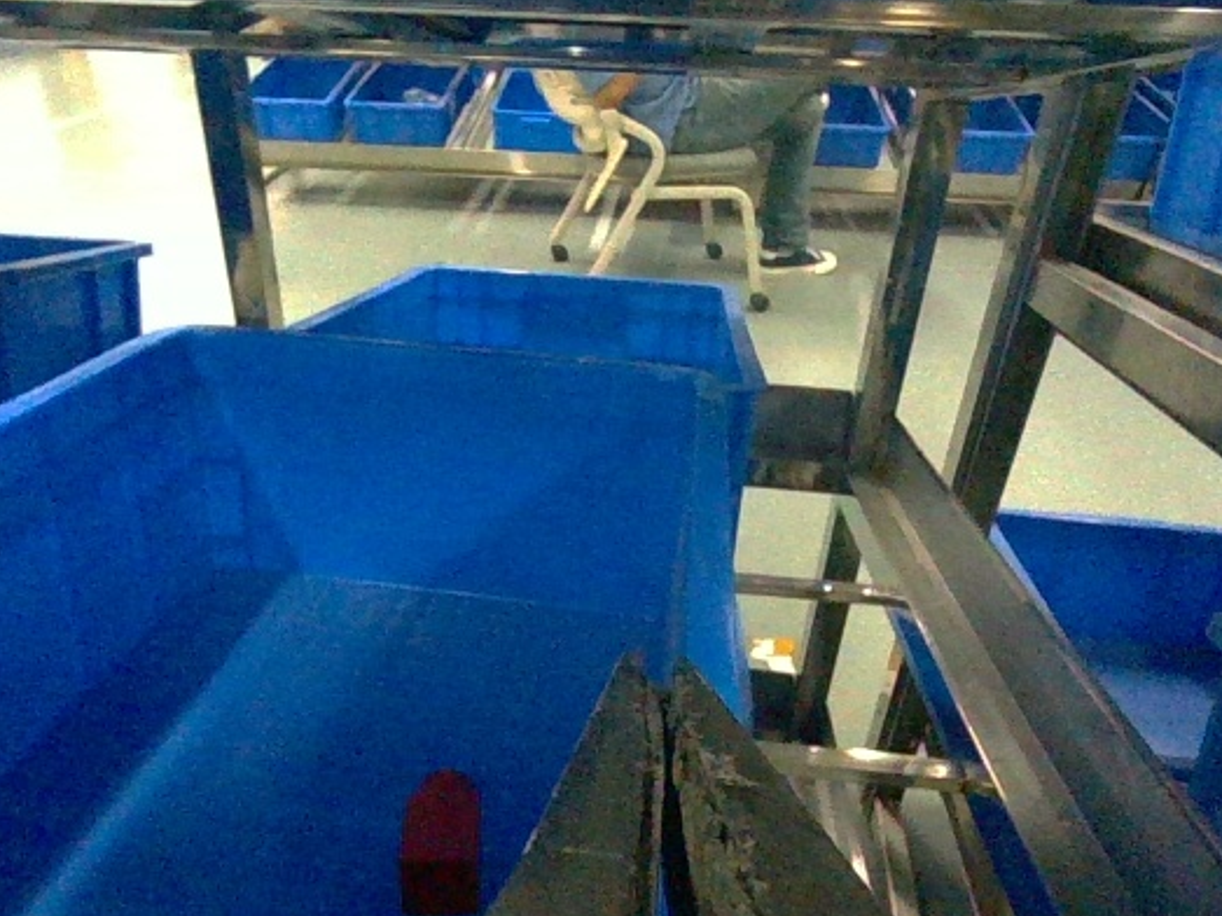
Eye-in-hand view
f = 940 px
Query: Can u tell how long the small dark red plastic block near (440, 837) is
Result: Somewhere around 0.055 m.
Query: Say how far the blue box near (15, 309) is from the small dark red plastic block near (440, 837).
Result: Just about 0.688 m.
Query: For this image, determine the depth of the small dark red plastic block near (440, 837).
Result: Maybe 0.366 m.
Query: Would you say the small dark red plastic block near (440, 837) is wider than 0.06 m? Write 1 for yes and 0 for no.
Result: 0
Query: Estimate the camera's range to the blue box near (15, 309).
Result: 0.819 m, roughly.
